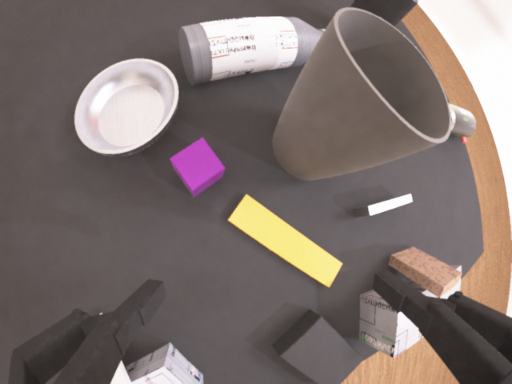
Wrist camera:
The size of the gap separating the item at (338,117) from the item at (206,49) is 4.1 cm.
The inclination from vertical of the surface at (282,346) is 1 deg.
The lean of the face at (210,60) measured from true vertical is 29 deg.
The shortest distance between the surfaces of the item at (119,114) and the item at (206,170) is 2.0 cm.
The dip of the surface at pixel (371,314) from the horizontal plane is 90 deg.
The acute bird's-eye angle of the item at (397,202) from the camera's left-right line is 11 deg.
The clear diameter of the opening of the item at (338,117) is 7.9 cm.
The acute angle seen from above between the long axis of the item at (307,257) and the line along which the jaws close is 35 deg.
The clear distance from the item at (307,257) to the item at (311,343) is 2.4 cm.
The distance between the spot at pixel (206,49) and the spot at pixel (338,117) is 11.2 cm.
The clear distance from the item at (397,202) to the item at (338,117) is 3.9 cm.
